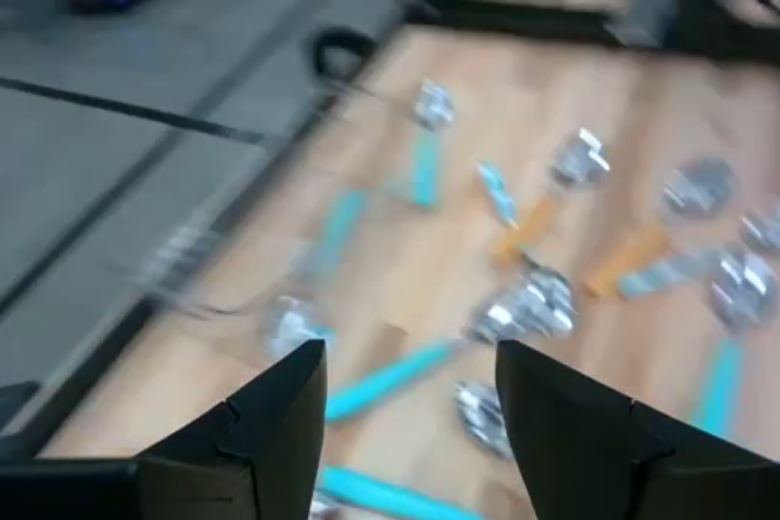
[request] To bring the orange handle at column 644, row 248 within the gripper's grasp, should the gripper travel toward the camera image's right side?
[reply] Yes.
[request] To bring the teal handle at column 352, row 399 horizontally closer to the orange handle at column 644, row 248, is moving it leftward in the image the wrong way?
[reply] Yes.
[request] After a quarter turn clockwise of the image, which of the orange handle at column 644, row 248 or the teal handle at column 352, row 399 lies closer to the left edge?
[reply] The teal handle.
